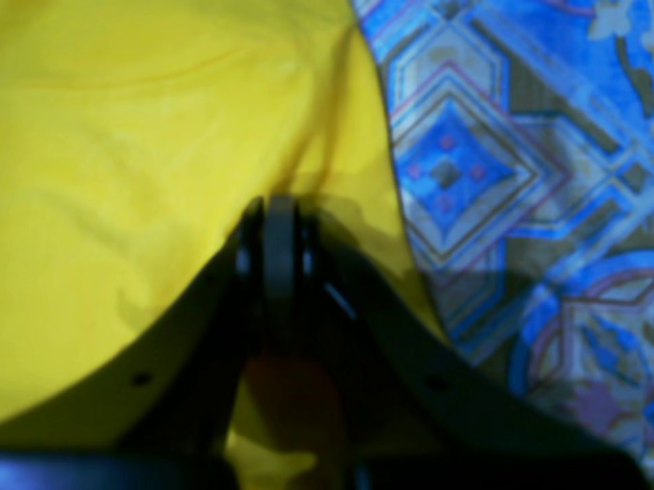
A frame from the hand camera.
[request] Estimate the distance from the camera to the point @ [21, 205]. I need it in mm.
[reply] 129
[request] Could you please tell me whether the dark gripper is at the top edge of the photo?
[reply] No, it's at the bottom.
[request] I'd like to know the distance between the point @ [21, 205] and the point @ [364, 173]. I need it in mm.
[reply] 128
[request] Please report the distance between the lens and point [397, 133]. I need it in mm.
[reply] 123
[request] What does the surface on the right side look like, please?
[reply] Blue with a geometric pattern.
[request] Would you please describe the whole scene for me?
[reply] A piece of plain yellow fabric with soft folds fills much of the left and middle of the view, next to a blue patterned surface on the right. A dark, blurry gripper reaches in from the bottom and casts shadows over the fabric.
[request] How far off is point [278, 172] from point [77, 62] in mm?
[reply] 93
